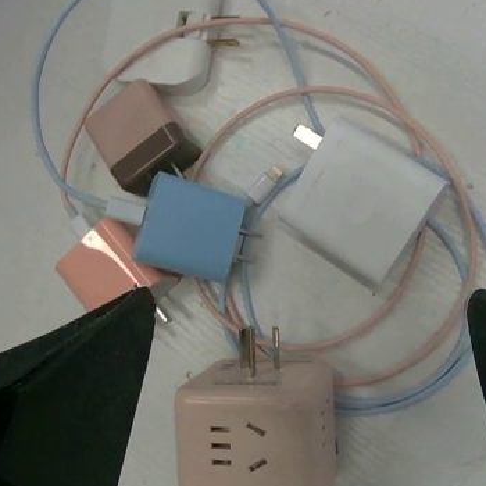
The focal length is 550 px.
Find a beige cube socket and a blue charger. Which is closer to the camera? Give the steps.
Beige cube socket: pixel (256, 446), depth ≈ 20.2 cm
Blue charger: pixel (189, 229), depth ≈ 24.2 cm
Compare the depths: 20.2 < 24.2
Answer: beige cube socket
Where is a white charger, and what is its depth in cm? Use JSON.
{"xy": [358, 200], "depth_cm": 23.1}
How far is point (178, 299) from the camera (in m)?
0.277
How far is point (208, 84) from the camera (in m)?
0.288
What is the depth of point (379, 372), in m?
0.255
